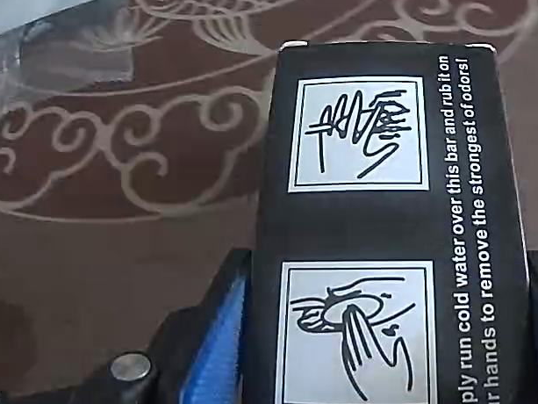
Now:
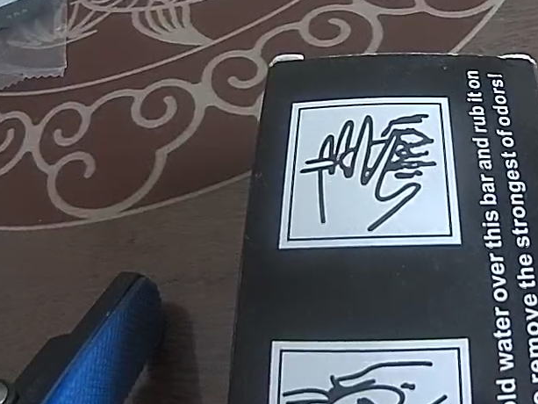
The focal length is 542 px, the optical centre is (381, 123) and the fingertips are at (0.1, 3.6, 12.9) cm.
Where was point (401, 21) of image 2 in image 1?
[443, 36]
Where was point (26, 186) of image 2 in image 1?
[101, 182]
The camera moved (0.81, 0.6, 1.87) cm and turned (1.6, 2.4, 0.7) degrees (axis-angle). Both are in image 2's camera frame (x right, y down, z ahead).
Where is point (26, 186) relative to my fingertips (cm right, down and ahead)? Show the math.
In image 1: (101, 182)
Lens distortion: too large to triangulate
Estimated depth ~ 13.4 cm
Right of the camera ~ -10.5 cm
Down from the camera ~ 1.9 cm
From the fingertips = (right, down, depth) - fingertips = (-10.5, 1.9, 13.4) - (0.1, 3.6, 12.9) = (-10.6, -1.7, 0.5) cm
Between the fingers? no
